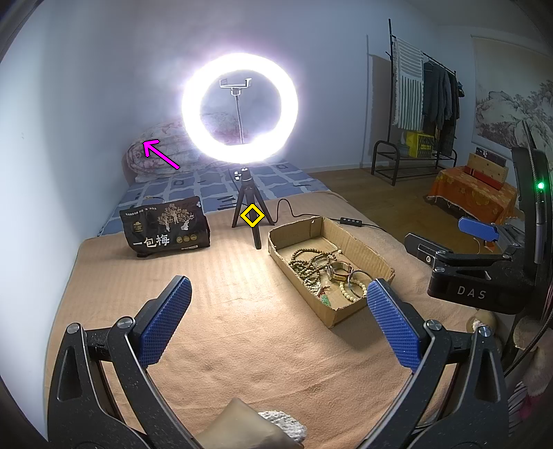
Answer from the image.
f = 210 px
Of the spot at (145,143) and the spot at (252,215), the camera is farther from the spot at (145,143).
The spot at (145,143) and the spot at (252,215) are 88.9 cm apart.
